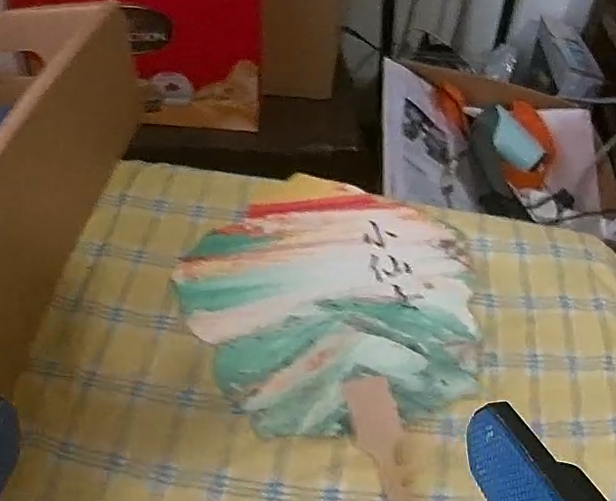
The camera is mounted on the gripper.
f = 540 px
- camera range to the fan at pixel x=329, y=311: 13 inches.
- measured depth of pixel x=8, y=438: 3 inches.
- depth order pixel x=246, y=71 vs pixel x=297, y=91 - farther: Pixel x=297, y=91.
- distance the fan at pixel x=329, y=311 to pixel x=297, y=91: 21 inches.
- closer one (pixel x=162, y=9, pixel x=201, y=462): Pixel x=201, y=462.
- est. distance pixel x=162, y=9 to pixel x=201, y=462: 21 inches.
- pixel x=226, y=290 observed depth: 13 inches.
